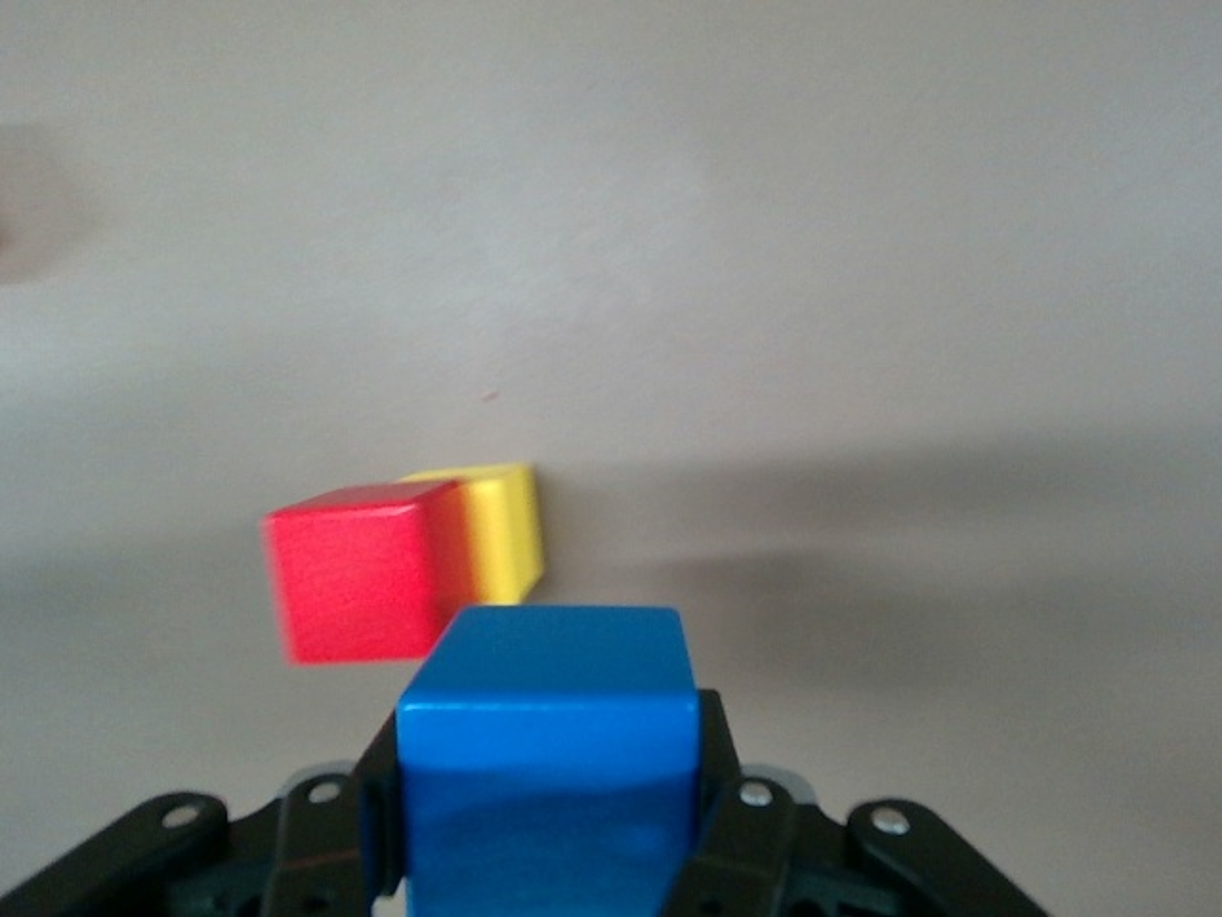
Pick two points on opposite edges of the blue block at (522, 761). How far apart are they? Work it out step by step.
Real span ≈ 5.0 cm
Edge pixels: (400, 761), (695, 761)
Span in the image = 695 − 400 = 295 px
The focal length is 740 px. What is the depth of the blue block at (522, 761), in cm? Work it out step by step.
Distance from the camera = focal length × real span ÷ span in the image = 740 × 5.0 ÷ 295 = 12.5 cm
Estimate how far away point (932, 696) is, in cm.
30.6
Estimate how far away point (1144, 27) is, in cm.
26.3
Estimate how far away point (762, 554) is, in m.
0.307
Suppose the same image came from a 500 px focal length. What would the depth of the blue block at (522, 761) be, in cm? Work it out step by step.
Distance from the camera = focal length × real span ÷ span in the image = 500 × 5.0 ÷ 295 = 8.5 cm
